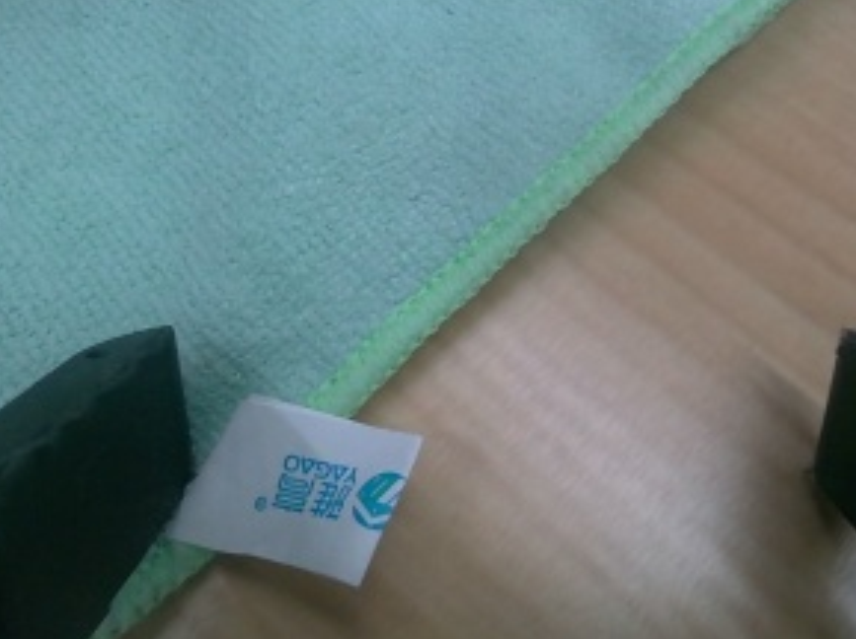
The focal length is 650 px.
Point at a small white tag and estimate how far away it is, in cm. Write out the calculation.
Position in the image: (294, 492)
Endpoints: (205, 465), (389, 512)
Size in pixels = sqrt((389 - 205)^2 + (512 - 465)^2) = 190 px
Physical size ≈ 2.7 cm
Distance = focal length * physical size / size in pixels = 650 * 2.7 / 190 = 9.2 cm
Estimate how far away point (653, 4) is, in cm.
12.8
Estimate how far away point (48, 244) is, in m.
0.10
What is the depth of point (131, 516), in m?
0.07
